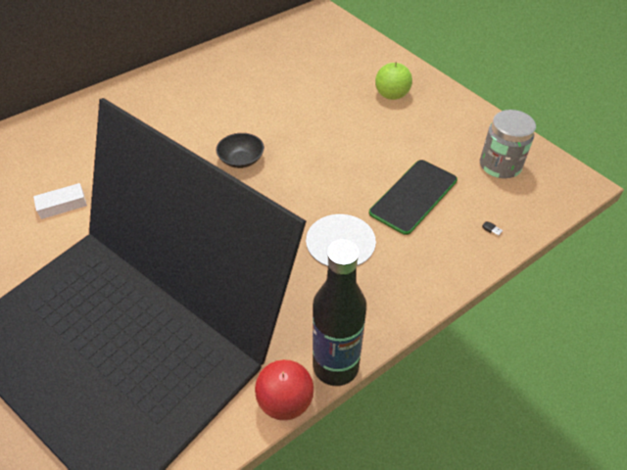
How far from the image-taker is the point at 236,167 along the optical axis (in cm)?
97.5

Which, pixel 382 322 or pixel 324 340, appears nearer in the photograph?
pixel 324 340

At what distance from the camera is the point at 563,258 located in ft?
5.785

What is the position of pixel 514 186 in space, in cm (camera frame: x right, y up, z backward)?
(32.8, 7.9, -96.5)

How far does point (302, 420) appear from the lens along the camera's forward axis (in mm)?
707

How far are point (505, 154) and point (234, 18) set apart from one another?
65.8 centimetres

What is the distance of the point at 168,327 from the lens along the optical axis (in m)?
0.775

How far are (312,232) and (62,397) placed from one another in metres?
0.406

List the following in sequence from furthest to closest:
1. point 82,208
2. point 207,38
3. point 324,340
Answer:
point 207,38 > point 82,208 > point 324,340

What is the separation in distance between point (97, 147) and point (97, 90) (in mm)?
379

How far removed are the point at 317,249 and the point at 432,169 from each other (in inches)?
9.95

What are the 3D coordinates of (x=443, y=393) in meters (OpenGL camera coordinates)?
(0.326, -0.397, -1.484)

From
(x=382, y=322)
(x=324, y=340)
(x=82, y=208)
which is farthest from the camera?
(x=82, y=208)

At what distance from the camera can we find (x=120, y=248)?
844 mm

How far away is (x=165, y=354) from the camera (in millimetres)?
749

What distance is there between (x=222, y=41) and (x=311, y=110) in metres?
0.298

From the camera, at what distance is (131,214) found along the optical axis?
31.78 inches

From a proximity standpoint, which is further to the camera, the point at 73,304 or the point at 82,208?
the point at 82,208

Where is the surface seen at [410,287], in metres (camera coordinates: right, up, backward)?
(0.138, -0.074, -0.834)

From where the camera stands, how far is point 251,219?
0.678m

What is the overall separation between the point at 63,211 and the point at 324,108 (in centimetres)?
49.2

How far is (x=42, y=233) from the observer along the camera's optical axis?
89.7cm

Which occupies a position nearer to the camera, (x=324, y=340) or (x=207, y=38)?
(x=324, y=340)
